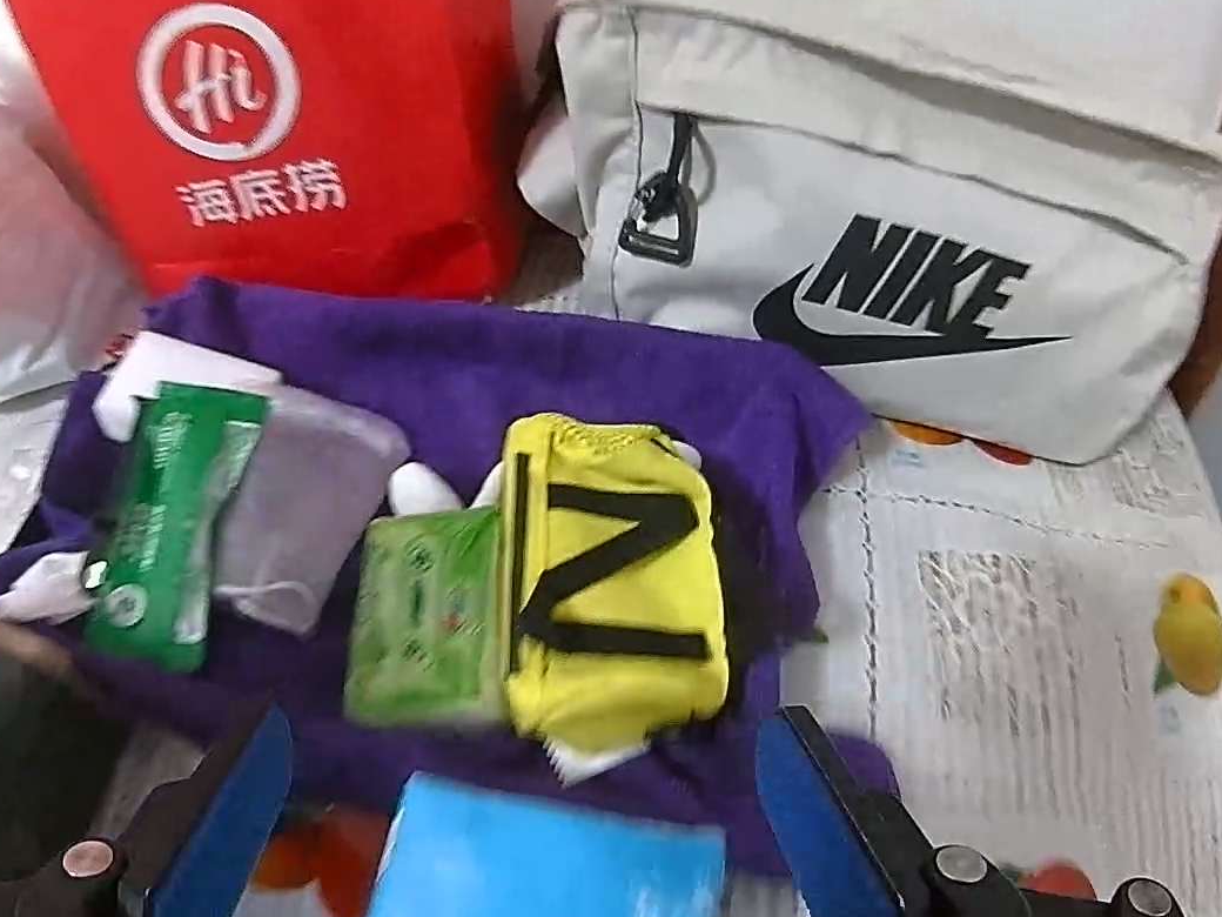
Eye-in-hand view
**Question:** Hey, quick question: would the yellow pouch located at [611, 568] be narrow enough for the gripper if the fingers open to 100 mm? (Y/N)
**Answer:** Y

**Question:** If the green packet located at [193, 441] were picked up and set down at the Nike pouch located at [852, 175], which way would it have moved across the image: left or right?
**Answer:** right

**Question:** Hey, in this wrist-cam shot, is the Nike pouch located at [852, 175] down or up from the green packet?
**Answer:** up

**Question:** Answer up or down. In the frame, which way is the Nike pouch located at [852, 175] from the yellow pouch located at [611, 568]?
**Answer:** up

**Question:** In the wrist camera image, does the yellow pouch located at [611, 568] need to be moved right or left to be at the green packet?
**Answer:** left

